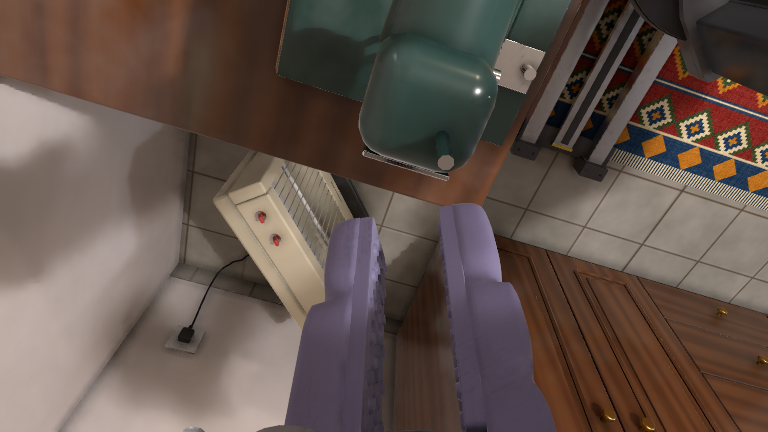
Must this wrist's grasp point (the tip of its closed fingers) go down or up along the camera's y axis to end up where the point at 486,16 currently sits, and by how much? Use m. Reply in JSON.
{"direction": "up", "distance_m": 0.084}

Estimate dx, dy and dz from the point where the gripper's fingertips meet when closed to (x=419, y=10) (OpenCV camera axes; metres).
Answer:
(0.014, -0.087, 0.061)

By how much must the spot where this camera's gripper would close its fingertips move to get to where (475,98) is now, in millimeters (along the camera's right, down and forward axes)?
(35, -51, 55)

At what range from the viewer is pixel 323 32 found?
0.376 metres

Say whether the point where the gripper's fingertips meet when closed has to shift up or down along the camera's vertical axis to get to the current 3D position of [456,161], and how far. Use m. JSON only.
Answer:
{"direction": "up", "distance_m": 0.028}

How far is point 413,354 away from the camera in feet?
4.199

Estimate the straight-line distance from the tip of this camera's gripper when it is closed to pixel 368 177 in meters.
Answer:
0.384

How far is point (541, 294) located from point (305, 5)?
962 millimetres

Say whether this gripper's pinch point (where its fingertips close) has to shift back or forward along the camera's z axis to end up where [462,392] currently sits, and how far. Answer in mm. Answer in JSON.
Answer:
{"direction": "back", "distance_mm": 45}

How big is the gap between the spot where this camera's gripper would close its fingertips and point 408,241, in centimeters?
134.4

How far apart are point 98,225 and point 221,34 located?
69.3 centimetres

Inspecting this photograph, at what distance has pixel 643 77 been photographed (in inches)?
44.19

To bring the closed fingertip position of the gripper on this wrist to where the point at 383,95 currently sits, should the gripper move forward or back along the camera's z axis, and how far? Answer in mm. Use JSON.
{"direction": "forward", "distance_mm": 57}

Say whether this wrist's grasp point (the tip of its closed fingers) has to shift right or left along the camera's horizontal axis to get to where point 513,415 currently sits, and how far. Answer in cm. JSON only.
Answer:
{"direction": "right", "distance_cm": 2.0}

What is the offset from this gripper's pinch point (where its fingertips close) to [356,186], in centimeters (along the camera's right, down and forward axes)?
(-8.2, -9.4, 124.5)

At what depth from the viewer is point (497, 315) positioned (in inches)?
3.25

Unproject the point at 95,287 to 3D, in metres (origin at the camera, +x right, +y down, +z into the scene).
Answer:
(-0.634, 0.157, 1.000)

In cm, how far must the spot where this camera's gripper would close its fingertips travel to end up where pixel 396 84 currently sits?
7.7

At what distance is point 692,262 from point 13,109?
1.723m

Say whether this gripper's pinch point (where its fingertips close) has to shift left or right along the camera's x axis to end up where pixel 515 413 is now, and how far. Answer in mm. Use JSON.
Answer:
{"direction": "right", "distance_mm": 20}
